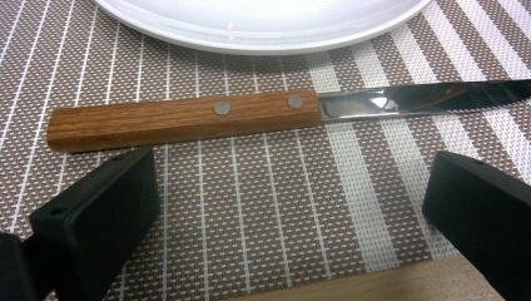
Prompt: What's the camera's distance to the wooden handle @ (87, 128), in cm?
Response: around 9.5 centimetres

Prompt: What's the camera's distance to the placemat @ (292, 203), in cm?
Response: around 9.5 centimetres

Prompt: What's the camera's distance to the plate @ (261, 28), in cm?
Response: around 12.8 centimetres

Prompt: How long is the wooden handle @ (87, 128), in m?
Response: around 0.096 metres

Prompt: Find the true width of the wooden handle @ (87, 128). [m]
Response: around 0.014 metres

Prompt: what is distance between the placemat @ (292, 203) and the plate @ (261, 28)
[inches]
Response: around 3.3 inches

